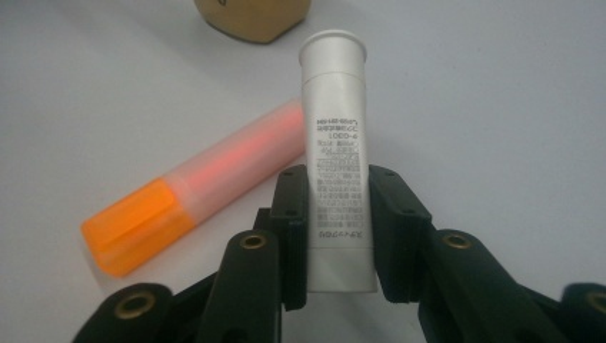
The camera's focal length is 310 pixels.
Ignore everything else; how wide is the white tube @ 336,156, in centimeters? Somewhere near 1.6 cm.
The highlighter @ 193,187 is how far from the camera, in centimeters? That's 12.7 cm.
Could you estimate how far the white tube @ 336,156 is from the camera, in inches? Looks like 3.3 in.
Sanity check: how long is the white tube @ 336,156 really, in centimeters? 7.5 cm or so.
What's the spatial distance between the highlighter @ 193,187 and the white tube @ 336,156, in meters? My estimate is 0.071 m.
